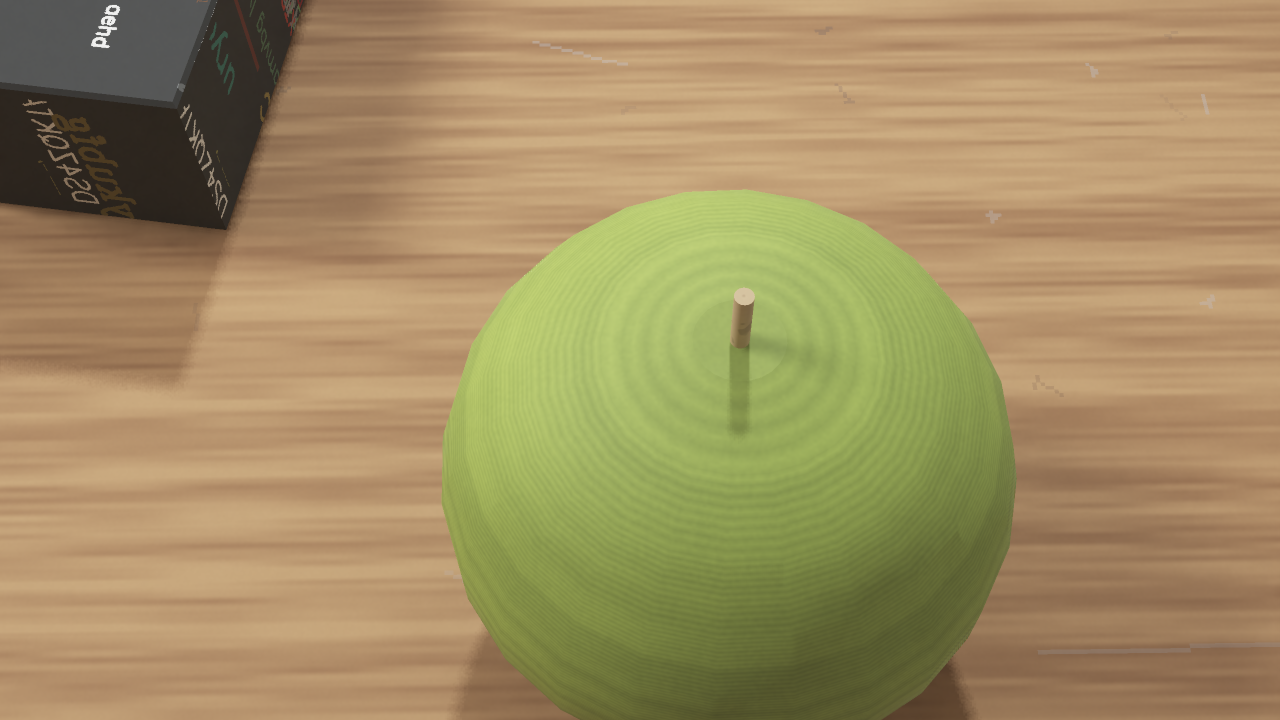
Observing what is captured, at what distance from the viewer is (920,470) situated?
7.60 inches

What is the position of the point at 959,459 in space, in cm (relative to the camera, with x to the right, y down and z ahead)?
(4.1, 1.3, 19.8)

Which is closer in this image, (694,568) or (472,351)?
(694,568)

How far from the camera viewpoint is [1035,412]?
10.84 inches

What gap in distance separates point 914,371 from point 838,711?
0.149 ft

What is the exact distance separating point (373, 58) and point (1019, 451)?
5.96 inches

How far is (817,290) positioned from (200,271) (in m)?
0.140

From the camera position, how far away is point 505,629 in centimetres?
20.7

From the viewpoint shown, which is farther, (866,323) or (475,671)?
(475,671)

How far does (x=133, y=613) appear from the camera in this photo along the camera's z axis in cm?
25.7

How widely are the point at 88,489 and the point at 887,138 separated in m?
0.164

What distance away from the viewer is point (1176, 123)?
308mm

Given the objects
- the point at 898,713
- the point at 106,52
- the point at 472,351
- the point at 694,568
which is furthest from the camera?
the point at 106,52

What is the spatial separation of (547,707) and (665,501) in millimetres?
74

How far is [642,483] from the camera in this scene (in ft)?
0.620

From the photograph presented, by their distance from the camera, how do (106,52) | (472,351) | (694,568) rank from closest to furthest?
(694,568), (472,351), (106,52)

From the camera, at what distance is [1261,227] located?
0.295 meters

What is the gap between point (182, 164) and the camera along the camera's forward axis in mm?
277

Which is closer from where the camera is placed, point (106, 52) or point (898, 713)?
point (898, 713)

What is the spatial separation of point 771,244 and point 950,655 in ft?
0.206

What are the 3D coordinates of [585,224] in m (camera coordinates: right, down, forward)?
(-0.010, -0.026, 0.296)

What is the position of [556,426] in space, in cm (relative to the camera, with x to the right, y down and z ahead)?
(-1.1, 0.8, 19.5)

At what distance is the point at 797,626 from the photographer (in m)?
0.190
